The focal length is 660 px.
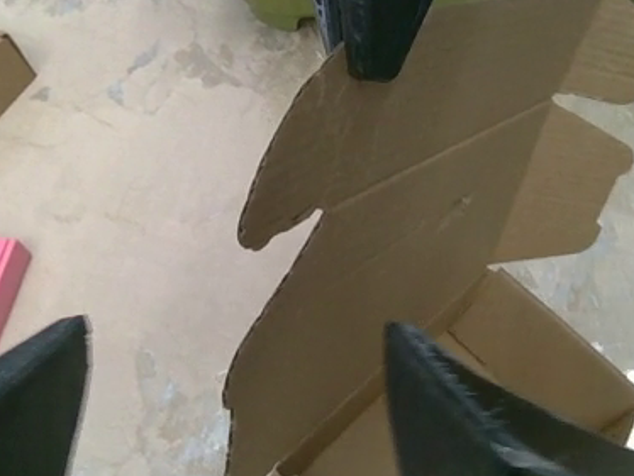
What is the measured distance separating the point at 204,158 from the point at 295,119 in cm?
36.4

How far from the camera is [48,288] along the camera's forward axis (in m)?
0.454

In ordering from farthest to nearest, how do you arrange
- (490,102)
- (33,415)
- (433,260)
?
1. (433,260)
2. (490,102)
3. (33,415)

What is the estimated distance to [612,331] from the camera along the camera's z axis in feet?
1.273

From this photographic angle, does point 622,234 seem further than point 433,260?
Yes

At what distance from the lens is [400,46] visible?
13.9 centimetres

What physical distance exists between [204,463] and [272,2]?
1.121 feet

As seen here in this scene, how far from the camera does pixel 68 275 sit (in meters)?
0.457

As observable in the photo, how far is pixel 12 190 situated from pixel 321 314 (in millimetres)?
406

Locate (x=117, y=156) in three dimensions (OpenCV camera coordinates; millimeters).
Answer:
(-155, -63, 503)

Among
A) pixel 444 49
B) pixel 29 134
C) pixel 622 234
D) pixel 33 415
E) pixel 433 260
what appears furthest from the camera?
pixel 29 134

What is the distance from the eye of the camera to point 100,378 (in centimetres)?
41.6

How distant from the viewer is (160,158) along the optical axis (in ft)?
1.628

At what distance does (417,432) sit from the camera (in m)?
0.115

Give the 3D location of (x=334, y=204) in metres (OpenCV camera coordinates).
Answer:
(0.004, -0.008, 0.162)

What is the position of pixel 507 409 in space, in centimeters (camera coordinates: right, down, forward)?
(2.7, 2.4, 9.7)

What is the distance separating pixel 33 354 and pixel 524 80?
175 millimetres

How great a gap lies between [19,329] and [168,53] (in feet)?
0.845

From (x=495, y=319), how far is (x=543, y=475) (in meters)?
0.297

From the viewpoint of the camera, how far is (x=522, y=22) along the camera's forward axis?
201 millimetres

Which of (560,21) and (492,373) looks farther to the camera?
(492,373)

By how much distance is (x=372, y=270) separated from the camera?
0.195m

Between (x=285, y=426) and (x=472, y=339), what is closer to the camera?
(x=285, y=426)
